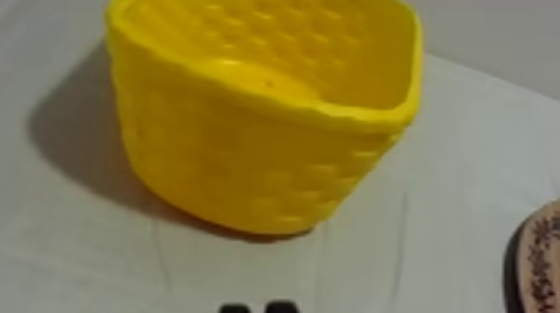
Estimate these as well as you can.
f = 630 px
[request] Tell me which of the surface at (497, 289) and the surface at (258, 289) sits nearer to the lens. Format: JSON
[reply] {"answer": "surface at (258, 289)"}
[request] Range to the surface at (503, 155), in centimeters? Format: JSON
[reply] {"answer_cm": 59.0}
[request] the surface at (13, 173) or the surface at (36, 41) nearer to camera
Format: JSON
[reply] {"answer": "surface at (13, 173)"}
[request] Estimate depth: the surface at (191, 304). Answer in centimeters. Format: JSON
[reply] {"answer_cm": 34.6}
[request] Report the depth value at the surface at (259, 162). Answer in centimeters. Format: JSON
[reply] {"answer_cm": 34.6}
